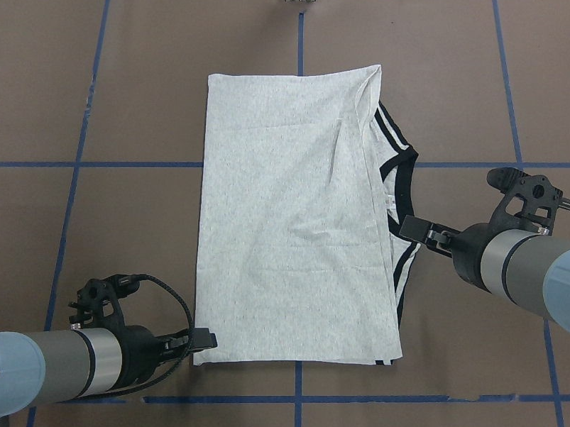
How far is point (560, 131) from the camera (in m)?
0.929
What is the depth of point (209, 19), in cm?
101.8
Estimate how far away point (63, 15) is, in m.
1.018
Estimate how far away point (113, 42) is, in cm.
98.4
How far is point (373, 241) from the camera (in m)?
0.840
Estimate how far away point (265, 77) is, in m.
0.940
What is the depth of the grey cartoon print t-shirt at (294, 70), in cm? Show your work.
Actual size ≈ 32.3 cm
Edge pixels: (208, 75), (379, 64)
Size in pixels = √((379 - 208)² + (75 - 64)²) = 171 px
Focal length ≈ 500 px
Depth = focal length × actual size / size in pixels = 500 × 32.3 / 171 = 94.4 cm
